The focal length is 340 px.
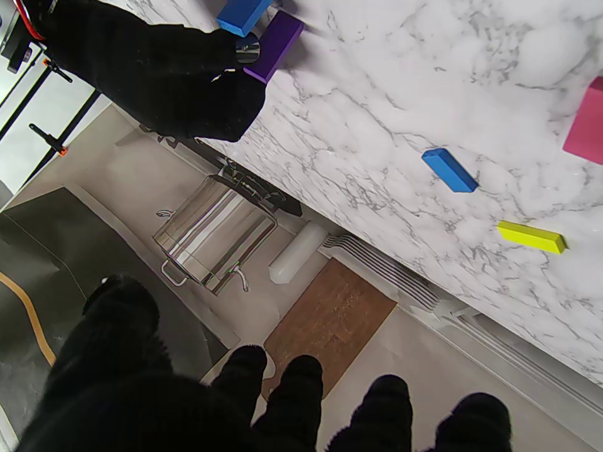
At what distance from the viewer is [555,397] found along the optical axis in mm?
582

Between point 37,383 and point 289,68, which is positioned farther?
point 37,383

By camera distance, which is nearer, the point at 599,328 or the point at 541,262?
the point at 541,262

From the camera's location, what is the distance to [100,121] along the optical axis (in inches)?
39.55

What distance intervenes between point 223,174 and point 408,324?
1.928 feet

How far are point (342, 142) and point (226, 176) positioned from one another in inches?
24.10

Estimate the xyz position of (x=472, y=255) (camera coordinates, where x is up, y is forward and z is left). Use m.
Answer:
(-0.034, 0.409, -0.194)

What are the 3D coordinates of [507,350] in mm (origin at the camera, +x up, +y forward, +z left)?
(-217, 619, -357)

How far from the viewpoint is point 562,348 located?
497 mm

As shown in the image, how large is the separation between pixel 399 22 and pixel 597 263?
227 mm

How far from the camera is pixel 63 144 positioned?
0.99 m

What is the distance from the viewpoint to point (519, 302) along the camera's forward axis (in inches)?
17.58

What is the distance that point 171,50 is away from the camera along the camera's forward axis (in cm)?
20.5

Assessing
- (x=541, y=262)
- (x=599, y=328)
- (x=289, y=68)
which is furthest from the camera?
(x=599, y=328)

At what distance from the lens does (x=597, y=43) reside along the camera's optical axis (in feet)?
0.45

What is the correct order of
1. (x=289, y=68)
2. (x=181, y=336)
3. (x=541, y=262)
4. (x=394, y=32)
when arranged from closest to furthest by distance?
1. (x=394, y=32)
2. (x=289, y=68)
3. (x=541, y=262)
4. (x=181, y=336)

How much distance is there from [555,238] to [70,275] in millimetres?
1016

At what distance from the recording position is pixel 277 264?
2.503ft

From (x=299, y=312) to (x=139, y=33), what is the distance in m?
0.60

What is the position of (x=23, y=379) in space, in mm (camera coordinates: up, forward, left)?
(-378, 766, 685)

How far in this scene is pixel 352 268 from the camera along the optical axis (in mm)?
725

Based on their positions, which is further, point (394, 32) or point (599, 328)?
point (599, 328)

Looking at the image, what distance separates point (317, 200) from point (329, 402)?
0.38 m
